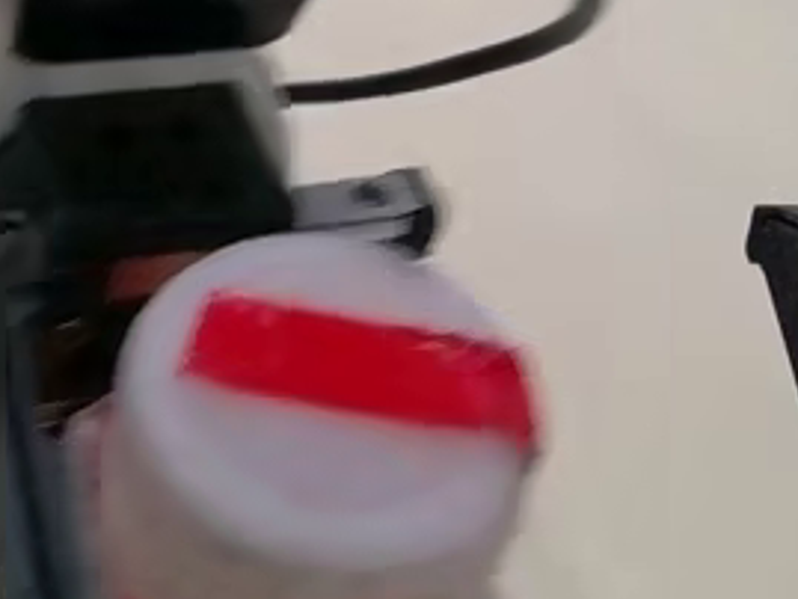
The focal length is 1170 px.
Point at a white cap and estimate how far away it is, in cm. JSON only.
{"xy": [321, 434], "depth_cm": 10.5}
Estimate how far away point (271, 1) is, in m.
0.16
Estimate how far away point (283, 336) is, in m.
0.11
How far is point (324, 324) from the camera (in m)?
0.11
